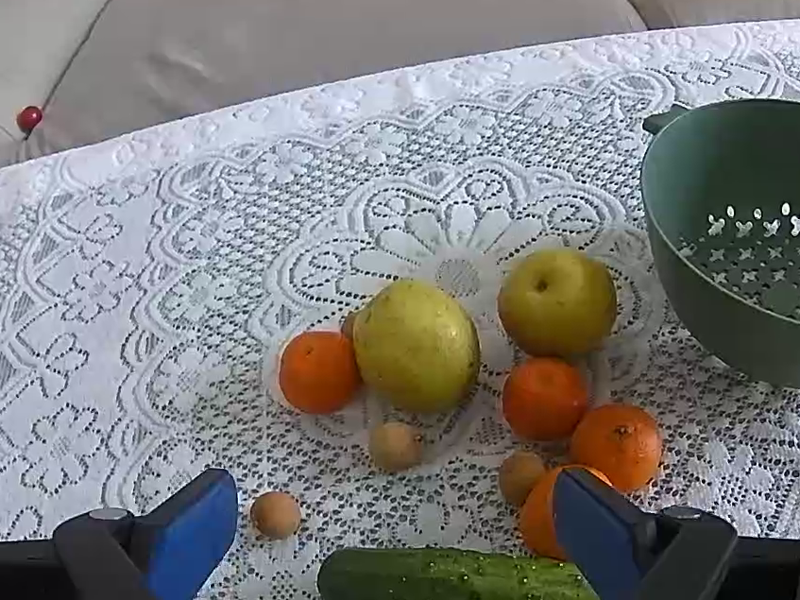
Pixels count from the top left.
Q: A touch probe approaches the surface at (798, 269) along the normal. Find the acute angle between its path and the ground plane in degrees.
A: 90°.
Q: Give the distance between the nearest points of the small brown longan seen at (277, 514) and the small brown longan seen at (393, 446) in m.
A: 0.04 m.
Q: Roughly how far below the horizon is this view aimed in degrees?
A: 46°.
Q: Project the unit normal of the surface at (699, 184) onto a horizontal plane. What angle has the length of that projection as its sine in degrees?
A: 77°.
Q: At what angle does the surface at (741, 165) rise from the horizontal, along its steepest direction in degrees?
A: 76°.
